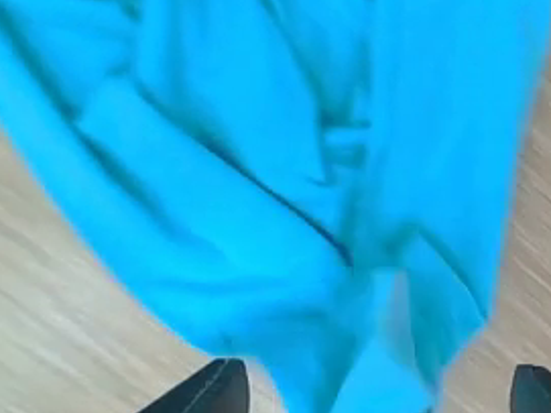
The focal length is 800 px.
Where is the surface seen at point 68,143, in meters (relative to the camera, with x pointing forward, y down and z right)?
(0.347, -0.025, -0.084)

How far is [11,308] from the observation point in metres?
0.364

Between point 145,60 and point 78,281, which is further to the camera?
point 78,281

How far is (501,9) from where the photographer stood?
34.2 cm

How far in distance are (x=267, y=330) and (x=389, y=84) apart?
12.2 cm

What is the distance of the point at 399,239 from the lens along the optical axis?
351mm

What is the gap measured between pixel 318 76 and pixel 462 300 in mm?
118

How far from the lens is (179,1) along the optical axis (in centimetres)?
34.1

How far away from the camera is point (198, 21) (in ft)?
1.125

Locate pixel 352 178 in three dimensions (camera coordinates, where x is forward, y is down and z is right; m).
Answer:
(0.356, -0.012, 0.035)

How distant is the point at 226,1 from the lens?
0.337 meters

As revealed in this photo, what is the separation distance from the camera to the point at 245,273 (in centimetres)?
36.1

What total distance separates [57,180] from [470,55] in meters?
0.184

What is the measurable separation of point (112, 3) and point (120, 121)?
47 mm

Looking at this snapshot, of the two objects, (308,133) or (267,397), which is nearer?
(308,133)

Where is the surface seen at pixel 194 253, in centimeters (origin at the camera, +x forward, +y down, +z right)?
(35.7, 2.1, -3.5)

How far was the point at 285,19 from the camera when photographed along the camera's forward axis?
0.342m

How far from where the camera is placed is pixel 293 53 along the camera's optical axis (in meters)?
0.343

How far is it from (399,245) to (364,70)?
7.7 centimetres

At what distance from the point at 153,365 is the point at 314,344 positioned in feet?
0.243

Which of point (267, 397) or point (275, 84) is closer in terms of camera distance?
point (275, 84)
